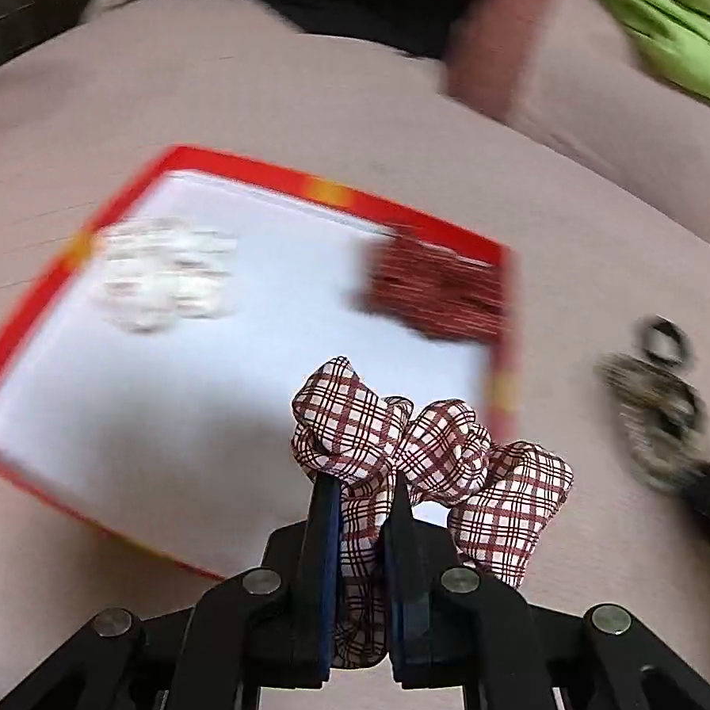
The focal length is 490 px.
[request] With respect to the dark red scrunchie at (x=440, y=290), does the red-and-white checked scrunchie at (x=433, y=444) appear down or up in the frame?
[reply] down
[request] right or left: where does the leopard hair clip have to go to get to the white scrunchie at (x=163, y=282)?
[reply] left
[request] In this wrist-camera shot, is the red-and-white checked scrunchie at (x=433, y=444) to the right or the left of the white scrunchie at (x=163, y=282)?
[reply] right
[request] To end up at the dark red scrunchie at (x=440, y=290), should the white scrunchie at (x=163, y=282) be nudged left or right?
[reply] right
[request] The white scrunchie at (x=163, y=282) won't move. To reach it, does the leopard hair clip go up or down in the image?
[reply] up
